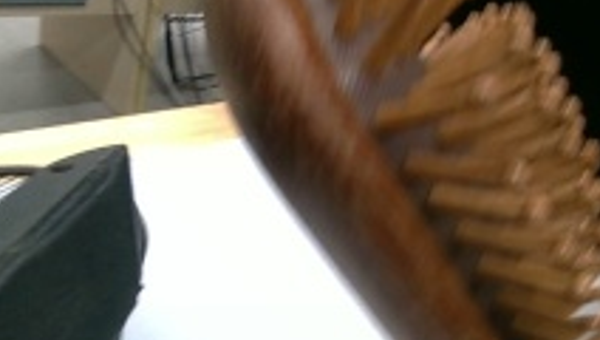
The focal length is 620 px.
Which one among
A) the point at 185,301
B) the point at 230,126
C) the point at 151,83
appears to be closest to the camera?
the point at 185,301

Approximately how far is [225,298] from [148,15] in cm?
140.4

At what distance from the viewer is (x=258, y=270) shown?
1.316 feet

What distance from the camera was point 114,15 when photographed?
1.634m

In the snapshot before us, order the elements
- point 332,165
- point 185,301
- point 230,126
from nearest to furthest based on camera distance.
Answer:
point 332,165 → point 185,301 → point 230,126

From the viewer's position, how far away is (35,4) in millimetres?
1447

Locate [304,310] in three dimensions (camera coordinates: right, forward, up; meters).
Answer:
(0.003, 0.378, -0.084)

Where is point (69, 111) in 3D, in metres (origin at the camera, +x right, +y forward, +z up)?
(-0.633, 1.742, 0.163)

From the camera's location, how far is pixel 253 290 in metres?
0.385

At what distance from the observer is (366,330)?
0.375 meters

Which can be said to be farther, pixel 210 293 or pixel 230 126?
pixel 230 126

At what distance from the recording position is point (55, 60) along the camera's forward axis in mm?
1975

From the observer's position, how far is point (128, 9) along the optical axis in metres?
1.604

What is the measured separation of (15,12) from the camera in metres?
1.432

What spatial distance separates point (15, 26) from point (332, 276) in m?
2.039

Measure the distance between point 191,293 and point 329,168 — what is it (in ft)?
1.022

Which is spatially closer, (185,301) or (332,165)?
(332,165)

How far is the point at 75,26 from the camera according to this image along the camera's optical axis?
1.861m

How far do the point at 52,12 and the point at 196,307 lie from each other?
132.1cm

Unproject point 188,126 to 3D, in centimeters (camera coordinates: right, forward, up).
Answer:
(-10.2, 57.5, 4.1)

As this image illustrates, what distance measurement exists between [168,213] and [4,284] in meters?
0.372
